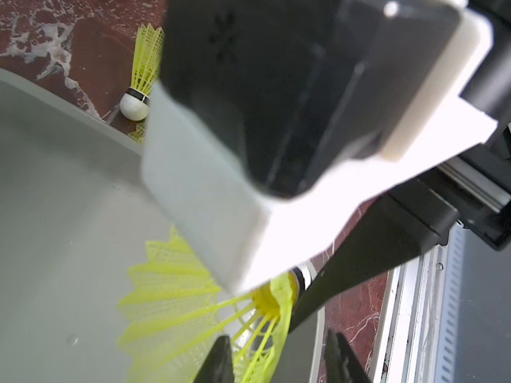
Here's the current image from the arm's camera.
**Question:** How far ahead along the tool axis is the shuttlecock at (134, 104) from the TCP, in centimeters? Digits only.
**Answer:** 23.2

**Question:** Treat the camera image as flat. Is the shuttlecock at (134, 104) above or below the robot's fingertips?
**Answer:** above

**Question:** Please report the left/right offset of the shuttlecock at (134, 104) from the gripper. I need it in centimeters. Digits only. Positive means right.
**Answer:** -13.4

